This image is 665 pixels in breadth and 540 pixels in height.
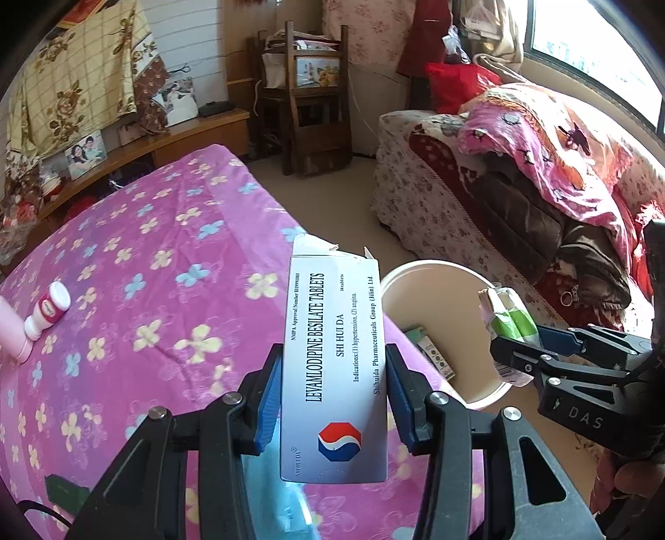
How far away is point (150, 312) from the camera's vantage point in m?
0.244

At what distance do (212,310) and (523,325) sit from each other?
28.6 centimetres

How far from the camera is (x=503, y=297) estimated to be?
15.6 cm

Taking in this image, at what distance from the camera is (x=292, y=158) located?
127.6cm

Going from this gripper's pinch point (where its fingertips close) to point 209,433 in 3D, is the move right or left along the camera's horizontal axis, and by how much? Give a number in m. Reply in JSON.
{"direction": "left", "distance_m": 0.035}

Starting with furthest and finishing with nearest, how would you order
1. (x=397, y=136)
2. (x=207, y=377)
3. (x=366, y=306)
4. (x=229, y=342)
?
1. (x=397, y=136)
2. (x=229, y=342)
3. (x=207, y=377)
4. (x=366, y=306)

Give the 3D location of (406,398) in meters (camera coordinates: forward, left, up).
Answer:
(0.078, -0.025, -0.038)

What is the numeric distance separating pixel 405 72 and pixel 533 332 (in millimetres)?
1567

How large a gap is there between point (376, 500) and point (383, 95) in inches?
67.40

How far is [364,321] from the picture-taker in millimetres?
113

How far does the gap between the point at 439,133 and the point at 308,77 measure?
89.4cm

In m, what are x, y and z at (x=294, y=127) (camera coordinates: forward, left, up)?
(1.103, 0.190, 0.798)

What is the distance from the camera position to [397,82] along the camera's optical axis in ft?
3.716

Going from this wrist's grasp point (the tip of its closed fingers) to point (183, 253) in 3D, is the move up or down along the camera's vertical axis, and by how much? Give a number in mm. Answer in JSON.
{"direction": "up", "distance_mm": 79}

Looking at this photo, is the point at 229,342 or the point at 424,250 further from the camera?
the point at 424,250

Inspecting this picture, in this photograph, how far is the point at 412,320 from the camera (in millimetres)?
533

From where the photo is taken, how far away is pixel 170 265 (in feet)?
0.958

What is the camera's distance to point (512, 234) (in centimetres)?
47.8

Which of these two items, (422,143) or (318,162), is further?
(318,162)

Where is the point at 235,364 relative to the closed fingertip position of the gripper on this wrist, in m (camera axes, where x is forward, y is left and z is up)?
(0.085, 0.089, -0.038)

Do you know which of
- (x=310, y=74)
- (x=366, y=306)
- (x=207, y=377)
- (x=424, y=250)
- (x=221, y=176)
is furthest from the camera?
(x=310, y=74)

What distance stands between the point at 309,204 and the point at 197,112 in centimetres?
94.2

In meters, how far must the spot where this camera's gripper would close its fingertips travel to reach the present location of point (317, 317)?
0.028

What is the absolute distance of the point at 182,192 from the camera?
1.374 ft

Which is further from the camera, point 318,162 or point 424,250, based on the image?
point 318,162

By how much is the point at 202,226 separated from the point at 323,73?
1.250m

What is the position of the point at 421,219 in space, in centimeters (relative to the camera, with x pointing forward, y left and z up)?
(80.5, -30.0, 22.5)
